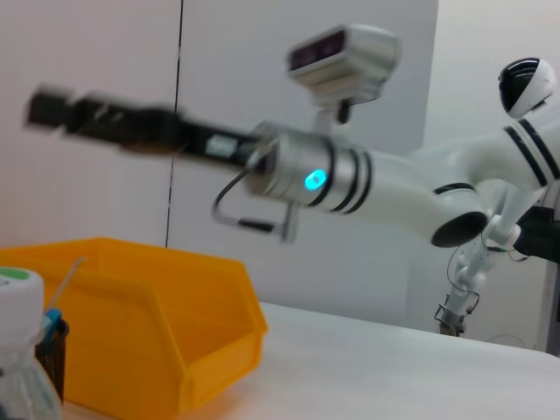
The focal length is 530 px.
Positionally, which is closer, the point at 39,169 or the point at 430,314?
the point at 39,169

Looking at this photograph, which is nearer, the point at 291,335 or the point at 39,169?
the point at 39,169

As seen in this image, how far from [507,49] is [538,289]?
1.068 metres

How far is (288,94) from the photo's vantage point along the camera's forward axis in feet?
2.738

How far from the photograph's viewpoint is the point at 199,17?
2.836ft

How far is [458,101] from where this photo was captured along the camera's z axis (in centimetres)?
252.3

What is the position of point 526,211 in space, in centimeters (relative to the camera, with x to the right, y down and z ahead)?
(86.9, -0.3, 185.8)

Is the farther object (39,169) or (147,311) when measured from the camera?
(39,169)

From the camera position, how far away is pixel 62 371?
1.105ft

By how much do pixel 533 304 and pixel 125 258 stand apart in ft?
7.158

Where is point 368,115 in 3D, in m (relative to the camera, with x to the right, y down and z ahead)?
(0.142, -0.147, 0.805)

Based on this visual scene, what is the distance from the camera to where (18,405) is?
0.502 feet

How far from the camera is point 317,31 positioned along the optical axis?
817mm

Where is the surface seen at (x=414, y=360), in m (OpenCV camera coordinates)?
(0.165, 0.176, 0.633)

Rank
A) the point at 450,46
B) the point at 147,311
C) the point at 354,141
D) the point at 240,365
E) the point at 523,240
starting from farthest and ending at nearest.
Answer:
the point at 450,46
the point at 523,240
the point at 354,141
the point at 240,365
the point at 147,311

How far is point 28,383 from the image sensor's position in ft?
0.518

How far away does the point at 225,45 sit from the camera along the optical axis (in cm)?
85.7

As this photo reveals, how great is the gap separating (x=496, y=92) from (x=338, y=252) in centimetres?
198.8

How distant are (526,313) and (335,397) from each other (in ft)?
6.883

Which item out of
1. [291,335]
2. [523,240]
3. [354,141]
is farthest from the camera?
[523,240]

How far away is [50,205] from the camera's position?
617 millimetres

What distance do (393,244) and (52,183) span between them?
0.482 metres

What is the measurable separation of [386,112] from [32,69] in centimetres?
48.1
